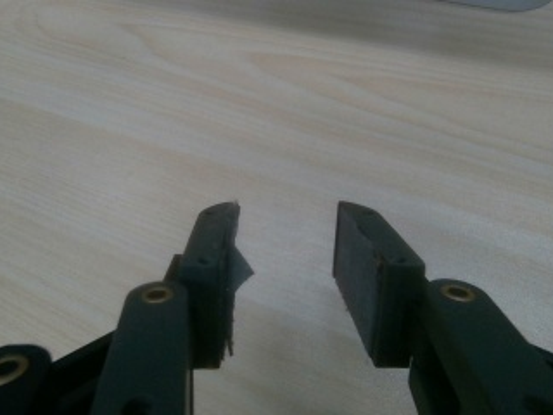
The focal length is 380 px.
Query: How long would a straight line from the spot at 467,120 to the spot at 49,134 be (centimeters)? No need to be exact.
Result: 20
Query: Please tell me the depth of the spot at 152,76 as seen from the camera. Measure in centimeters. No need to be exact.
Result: 20
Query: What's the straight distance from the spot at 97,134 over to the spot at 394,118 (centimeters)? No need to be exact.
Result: 14
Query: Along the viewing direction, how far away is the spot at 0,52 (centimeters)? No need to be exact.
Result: 22
